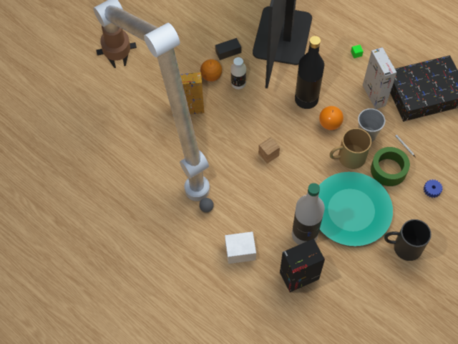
> What's the as-the-crow-flies distance from the mug at column 413, row 236 to the bottle at column 308, row 216?
1. 5.5 ft
2. 1.2 ft
3. 2.6 ft
4. 11.8 ft
2. 1.2 ft
> Please verify whether the lens is less than 4.5 ft from the monitor at column 289, row 34.
1. Yes
2. No
2. No
> Verify: pixel column 31, row 87 has smaller depth from the camera than the bottle at column 308, row 216.
1. No
2. Yes
1. No
> Camera distance of the mug at column 413, row 236?
1. 7.0 ft
2. 3.2 ft
3. 1.5 ft
1. 7.0 ft
> Can you measure pixel column 178, row 188 to the monitor at column 289, row 34?
1. 3.4 ft
2. 2.1 ft
2. 2.1 ft
> Need depth of the block at column 356, row 51 from the camera.
1. 7.8 ft
2. 2.3 ft
3. 14.5 ft
4. 4.2 ft
1. 7.8 ft
> Based on this photo, what's the distance between the block at column 356, row 51 and pixel column 265, row 251?
1. 3.4 ft
2. 2.5 ft
3. 1.2 ft
4. 1.7 ft
2. 2.5 ft
